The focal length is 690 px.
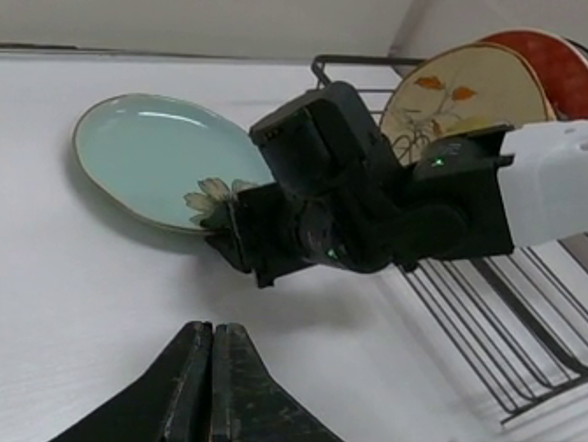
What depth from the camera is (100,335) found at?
19.52 inches

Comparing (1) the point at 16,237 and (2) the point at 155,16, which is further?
(2) the point at 155,16

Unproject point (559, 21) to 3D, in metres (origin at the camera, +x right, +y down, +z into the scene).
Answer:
(0.334, -0.251, 0.911)

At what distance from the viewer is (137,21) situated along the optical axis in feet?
2.63

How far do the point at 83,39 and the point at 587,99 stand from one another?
0.53 metres

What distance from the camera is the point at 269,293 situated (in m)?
0.60

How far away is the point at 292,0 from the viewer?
91.3cm

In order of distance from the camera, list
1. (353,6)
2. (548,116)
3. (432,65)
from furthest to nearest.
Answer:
1. (353,6)
2. (432,65)
3. (548,116)

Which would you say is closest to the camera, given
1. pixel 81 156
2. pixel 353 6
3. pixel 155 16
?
pixel 81 156

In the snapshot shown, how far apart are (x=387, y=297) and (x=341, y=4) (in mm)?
478

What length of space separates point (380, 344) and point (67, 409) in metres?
0.28

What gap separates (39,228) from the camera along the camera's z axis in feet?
1.79

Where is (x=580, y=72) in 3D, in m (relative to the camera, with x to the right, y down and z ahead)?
(0.271, -0.140, 0.682)

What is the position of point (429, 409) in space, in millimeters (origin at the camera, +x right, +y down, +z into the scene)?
(113, 159, 580)

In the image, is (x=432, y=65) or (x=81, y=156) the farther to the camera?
(x=432, y=65)

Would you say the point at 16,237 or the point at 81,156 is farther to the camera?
the point at 81,156

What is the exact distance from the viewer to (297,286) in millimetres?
621

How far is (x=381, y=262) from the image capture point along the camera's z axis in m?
0.45

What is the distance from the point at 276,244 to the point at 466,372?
0.758 feet

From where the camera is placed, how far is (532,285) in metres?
0.79

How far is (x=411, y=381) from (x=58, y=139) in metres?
0.39

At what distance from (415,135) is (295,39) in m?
0.30

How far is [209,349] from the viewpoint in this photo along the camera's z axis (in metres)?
0.12
